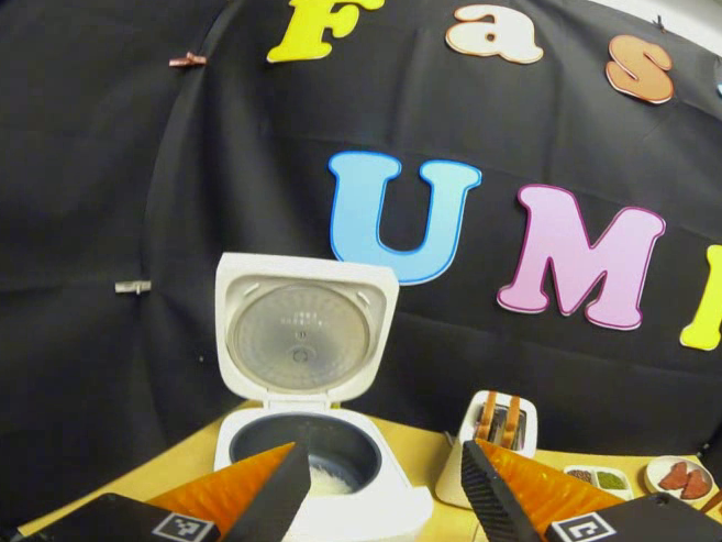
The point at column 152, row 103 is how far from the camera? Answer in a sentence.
It's roughly 70.3 centimeters from the lens.
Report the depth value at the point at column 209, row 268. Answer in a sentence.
It's roughly 82.0 centimeters from the lens.
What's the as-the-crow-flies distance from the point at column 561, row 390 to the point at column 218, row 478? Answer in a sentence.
It comes to 74.3 centimeters.
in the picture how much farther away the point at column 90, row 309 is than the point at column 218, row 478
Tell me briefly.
Approximately 56.1 centimeters.
